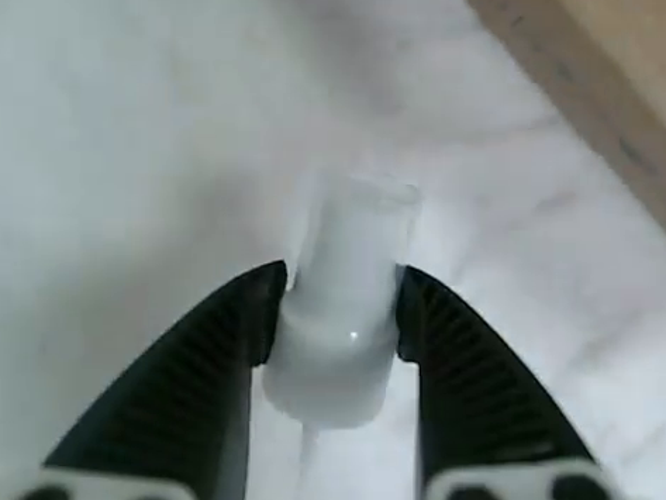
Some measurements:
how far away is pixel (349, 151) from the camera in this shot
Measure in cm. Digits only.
16.6
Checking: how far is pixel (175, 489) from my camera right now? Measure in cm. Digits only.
7.7
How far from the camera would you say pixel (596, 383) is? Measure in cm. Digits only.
16.2
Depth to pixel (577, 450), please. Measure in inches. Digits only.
3.4
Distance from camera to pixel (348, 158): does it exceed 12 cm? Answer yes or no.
yes
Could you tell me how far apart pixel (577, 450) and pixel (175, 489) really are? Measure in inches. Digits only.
2.1
